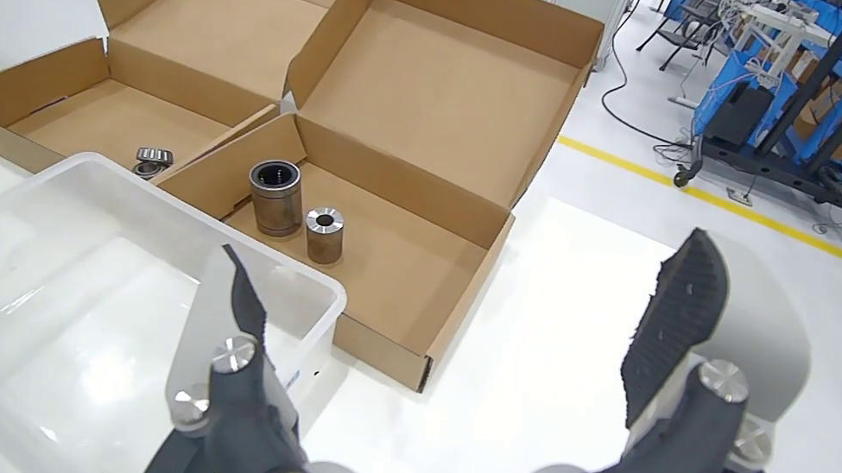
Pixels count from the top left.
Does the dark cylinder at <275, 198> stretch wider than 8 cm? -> nope
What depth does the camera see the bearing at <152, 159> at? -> Estimated at 47.3 cm.
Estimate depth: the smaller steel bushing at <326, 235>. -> Depth: 41.8 cm.
